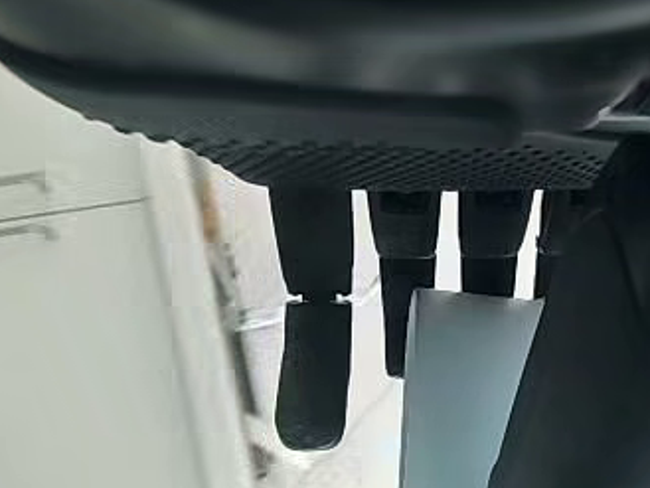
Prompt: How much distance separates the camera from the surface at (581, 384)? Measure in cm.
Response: 6.5 centimeters

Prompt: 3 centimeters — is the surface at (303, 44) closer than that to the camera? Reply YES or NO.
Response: NO

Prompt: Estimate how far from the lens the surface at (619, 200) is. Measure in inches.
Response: 2.4 inches

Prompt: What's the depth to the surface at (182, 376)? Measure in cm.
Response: 74.8 centimeters

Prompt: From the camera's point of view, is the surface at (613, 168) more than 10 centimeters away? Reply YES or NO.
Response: NO

